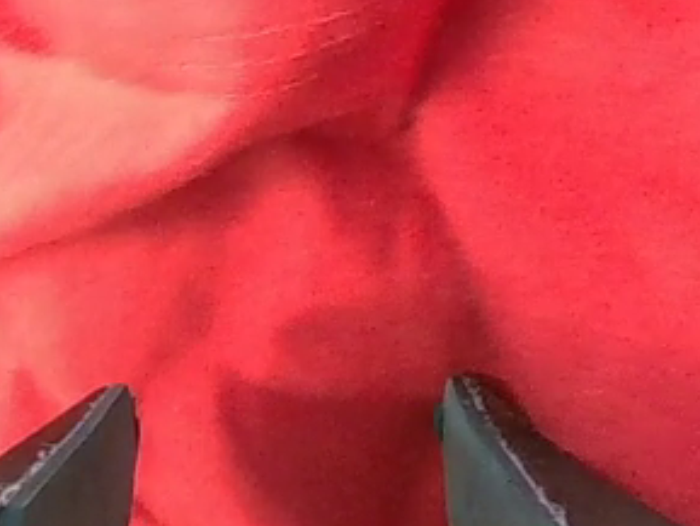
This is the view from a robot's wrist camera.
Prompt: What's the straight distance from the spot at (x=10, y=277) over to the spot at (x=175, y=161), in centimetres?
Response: 3.8 cm

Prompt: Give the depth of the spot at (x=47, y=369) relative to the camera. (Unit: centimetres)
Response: 15.2 cm

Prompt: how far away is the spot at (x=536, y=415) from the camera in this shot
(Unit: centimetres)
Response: 13.3 cm

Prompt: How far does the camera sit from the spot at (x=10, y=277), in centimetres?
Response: 15.2 cm

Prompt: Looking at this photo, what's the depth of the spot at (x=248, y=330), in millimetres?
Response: 143 mm

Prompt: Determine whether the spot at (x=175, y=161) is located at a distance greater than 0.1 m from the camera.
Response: Yes

